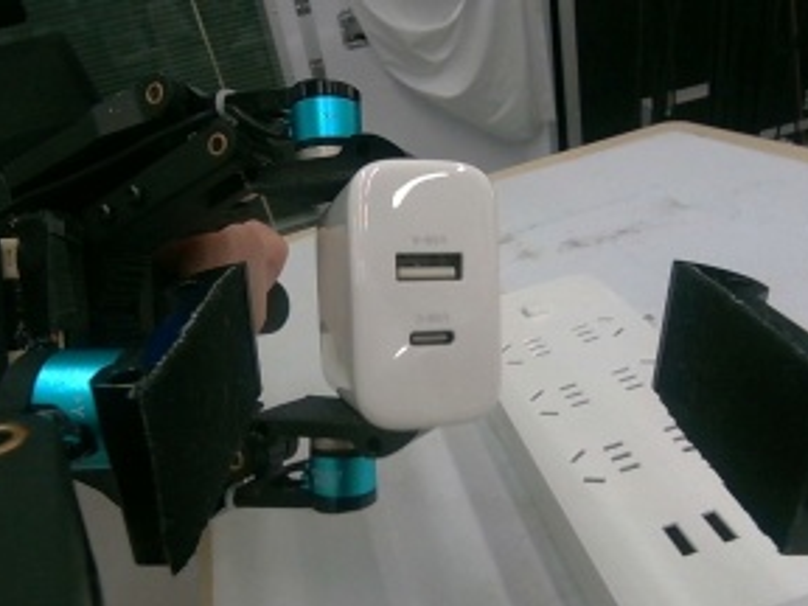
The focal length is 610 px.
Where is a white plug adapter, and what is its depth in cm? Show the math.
Position in the image: (408, 231)
Edges: (408, 161), (408, 427)
Size in the image = 427 − 161 = 266 px
Physical size ≈ 4.9 cm
Depth = focal length × physical size / size in the image = 610 × 4.9 / 266 = 11.2 cm
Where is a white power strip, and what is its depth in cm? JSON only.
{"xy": [708, 604], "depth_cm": 17.4}
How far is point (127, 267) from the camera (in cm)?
16.0
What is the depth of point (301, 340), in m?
0.416
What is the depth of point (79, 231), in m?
0.150
